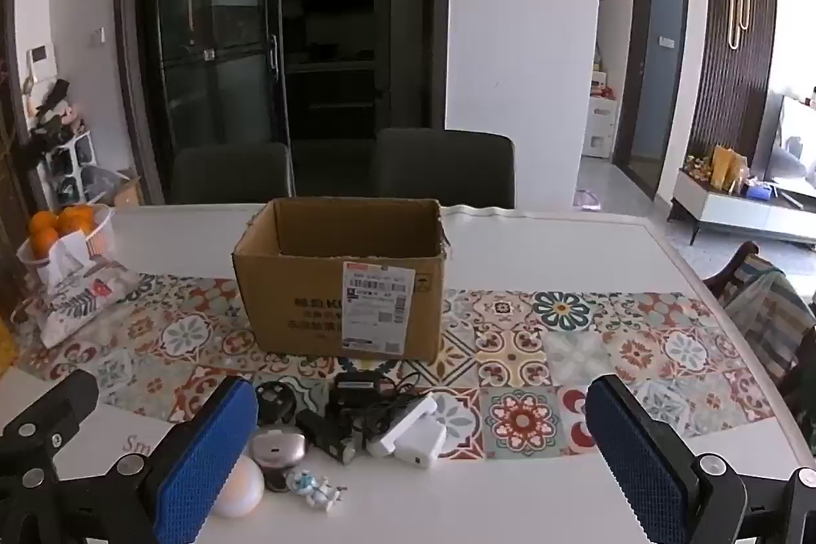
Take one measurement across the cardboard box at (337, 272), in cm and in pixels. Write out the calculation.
Physical size ≈ 20.7 cm
Edge pixels: (334, 355), (341, 199)
Apparent size = sqrt((341 - 334)^2 + (355 - 199)^2) = 156 px
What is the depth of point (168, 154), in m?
1.770
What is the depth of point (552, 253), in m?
0.714
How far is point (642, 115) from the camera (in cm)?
323.0
